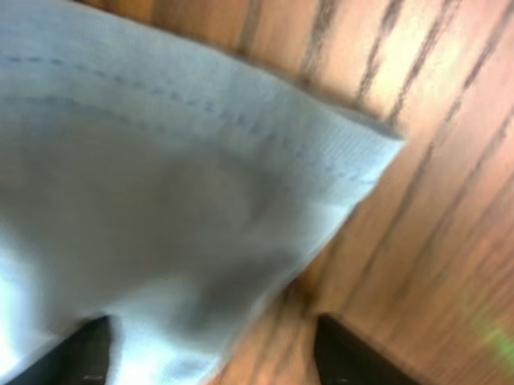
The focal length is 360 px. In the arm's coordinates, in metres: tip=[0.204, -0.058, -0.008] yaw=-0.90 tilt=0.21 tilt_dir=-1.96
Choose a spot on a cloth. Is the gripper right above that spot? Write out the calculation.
Cloth: at (106, 175)
Spot straight below the gripper: (209, 314)
Offset right in the image ≈ -0.022 m
Offset up in the image ≈ 0.043 m
Image right, in the arm's axes = (cos(yaw), sin(yaw)) = (cos(-0.90), sin(-0.90)) = (0.622, -0.783)
Image up, in the arm's axes = (-sin(yaw), cos(yaw)) = (0.783, 0.622)
Move = offset right × image right + offset up × image up = -0.022 × (0.622, -0.783) + 0.043 × (0.783, 0.622) = (0.020, 0.044) m
New position = tip + move = (0.204, -0.058) + (0.020, 0.044) = (0.224, -0.014) m
Distance to move = √(0.020² + 0.044²) = 0.048 m
Lined up (within 0.02 m)? 0.048 ≥ 0.02, so no
